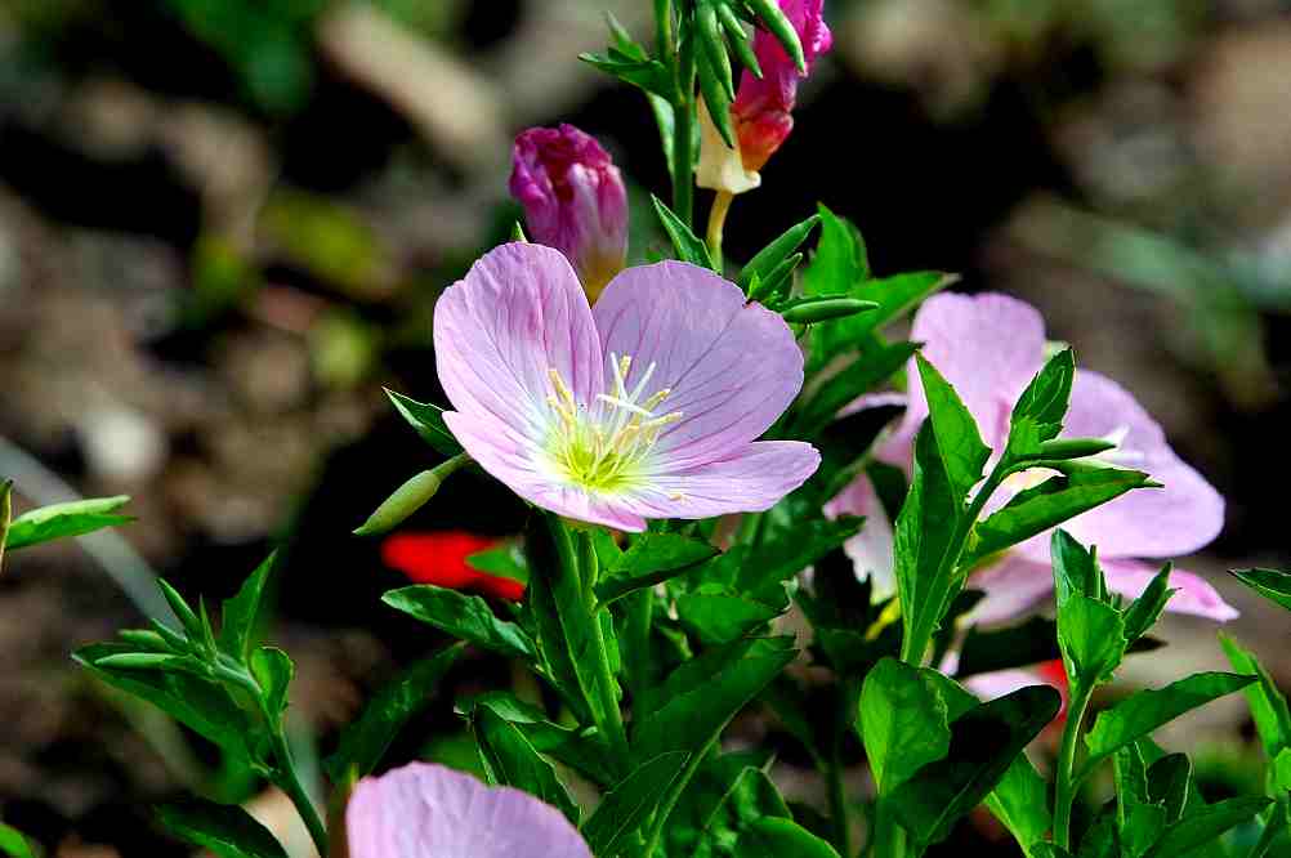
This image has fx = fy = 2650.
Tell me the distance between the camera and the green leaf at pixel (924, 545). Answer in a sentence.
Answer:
From the lens, the green leaf at pixel (924, 545) is about 34 centimetres away.
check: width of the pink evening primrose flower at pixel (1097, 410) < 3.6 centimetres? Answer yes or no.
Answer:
no
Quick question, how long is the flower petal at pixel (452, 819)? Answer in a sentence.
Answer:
Tip to tip, the flower petal at pixel (452, 819) measures about 3 centimetres.
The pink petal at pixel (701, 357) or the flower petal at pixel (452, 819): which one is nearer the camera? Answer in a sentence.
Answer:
Between the pink petal at pixel (701, 357) and the flower petal at pixel (452, 819), the one closer to the camera is the flower petal.
